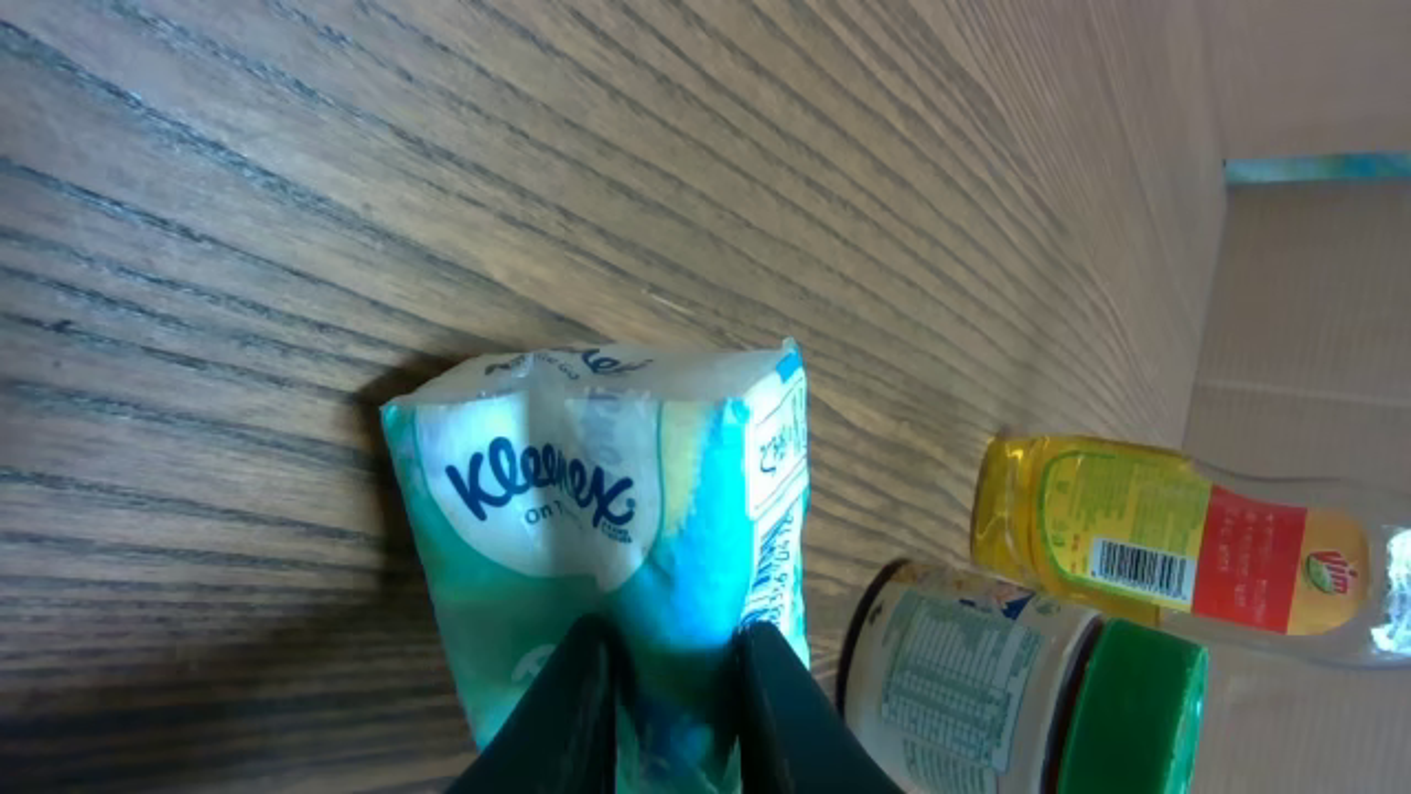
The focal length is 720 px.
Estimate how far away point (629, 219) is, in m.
0.131
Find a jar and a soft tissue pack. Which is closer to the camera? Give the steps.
Jar: at (1010, 695), depth ≈ 18.5 cm
Soft tissue pack: at (600, 462), depth ≈ 8.1 cm
Depths: 8.1 < 18.5
Answer: soft tissue pack
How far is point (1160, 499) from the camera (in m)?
0.246
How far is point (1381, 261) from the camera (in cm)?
64.5
